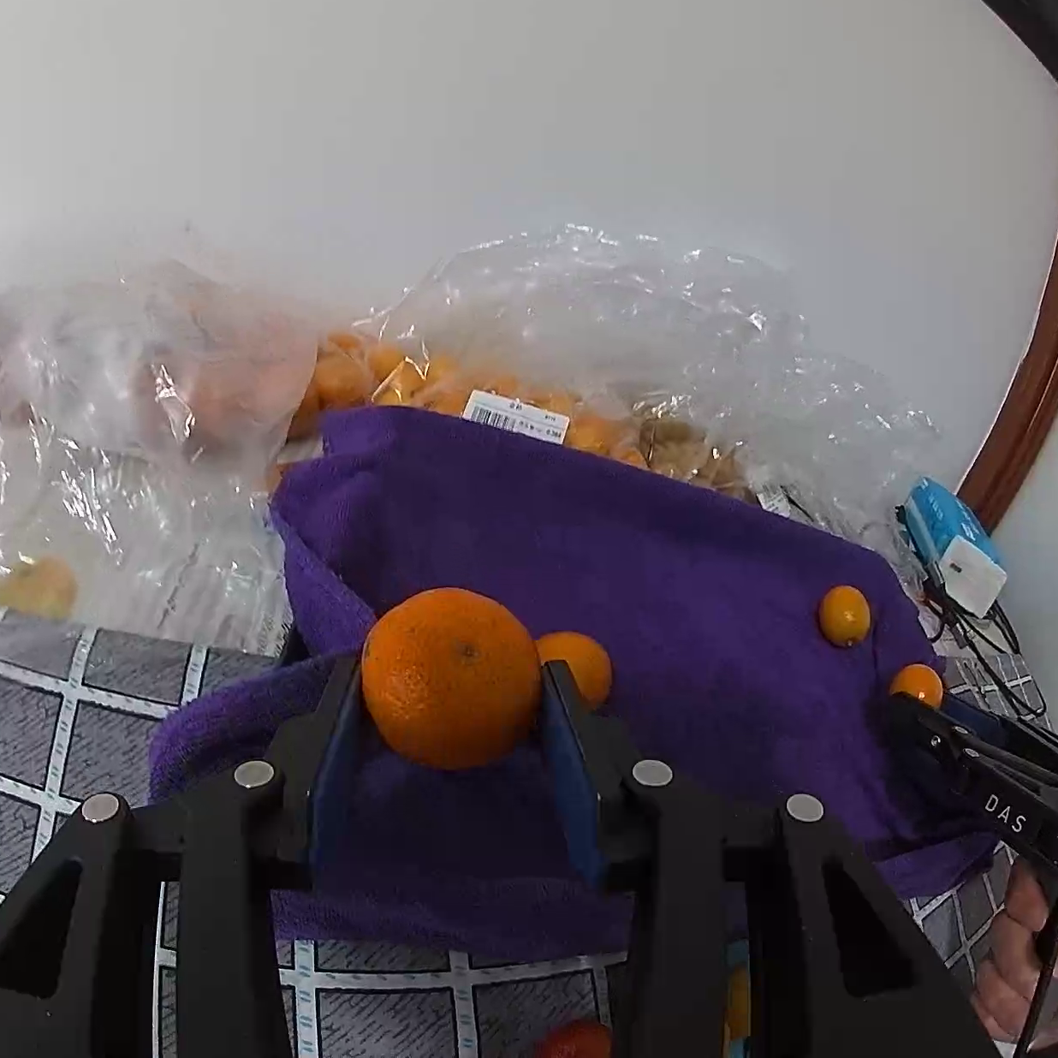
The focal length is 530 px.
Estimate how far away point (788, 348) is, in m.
0.317
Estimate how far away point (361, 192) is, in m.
0.291
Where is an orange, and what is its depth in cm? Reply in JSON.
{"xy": [448, 665], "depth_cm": 10.1}
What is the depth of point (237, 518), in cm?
19.5
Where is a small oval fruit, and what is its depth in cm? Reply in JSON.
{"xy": [842, 615], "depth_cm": 22.5}
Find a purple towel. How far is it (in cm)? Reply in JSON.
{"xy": [699, 592], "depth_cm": 24.5}
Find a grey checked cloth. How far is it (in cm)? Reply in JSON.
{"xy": [53, 708], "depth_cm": 13.0}
